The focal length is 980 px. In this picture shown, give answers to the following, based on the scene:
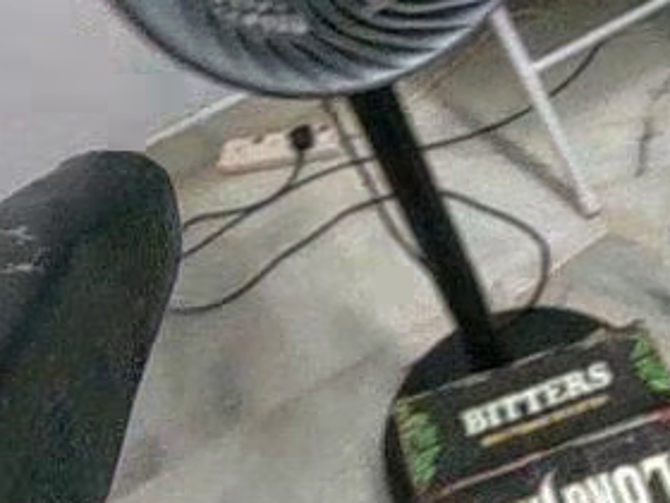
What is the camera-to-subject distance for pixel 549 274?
1079 millimetres

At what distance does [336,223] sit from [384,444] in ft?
1.083

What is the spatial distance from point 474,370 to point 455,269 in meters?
0.130

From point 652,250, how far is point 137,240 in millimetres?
1026

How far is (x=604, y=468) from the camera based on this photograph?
2.507 feet

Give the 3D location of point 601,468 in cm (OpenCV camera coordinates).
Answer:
(20.8, 16.8, 76.5)

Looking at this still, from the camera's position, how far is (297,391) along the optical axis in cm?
110.2

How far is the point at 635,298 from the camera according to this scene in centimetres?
101.9

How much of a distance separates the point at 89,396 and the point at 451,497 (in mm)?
743

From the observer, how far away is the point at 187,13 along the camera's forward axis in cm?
46.9

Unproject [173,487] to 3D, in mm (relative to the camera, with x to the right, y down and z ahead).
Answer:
(-168, 246, 1079)

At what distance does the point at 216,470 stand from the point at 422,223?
1.449 ft

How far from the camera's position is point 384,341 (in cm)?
110.3

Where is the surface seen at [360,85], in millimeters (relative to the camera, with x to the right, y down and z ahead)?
(13, -87, 508)

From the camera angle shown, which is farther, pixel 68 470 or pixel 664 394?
pixel 664 394

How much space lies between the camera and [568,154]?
108.4 centimetres

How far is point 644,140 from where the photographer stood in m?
1.155

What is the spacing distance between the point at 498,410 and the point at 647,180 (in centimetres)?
42.9

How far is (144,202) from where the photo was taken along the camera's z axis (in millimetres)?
95
